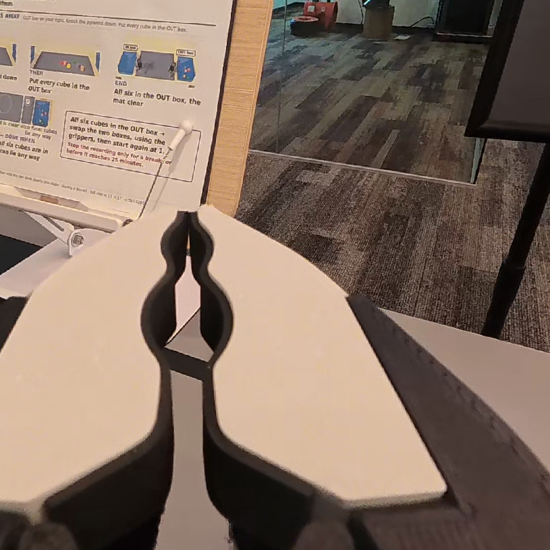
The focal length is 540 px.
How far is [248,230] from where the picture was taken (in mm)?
116

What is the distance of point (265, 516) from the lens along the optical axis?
2.88 inches

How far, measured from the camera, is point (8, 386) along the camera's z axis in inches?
2.95

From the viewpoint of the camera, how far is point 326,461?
0.072m

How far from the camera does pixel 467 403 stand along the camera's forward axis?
0.272 feet
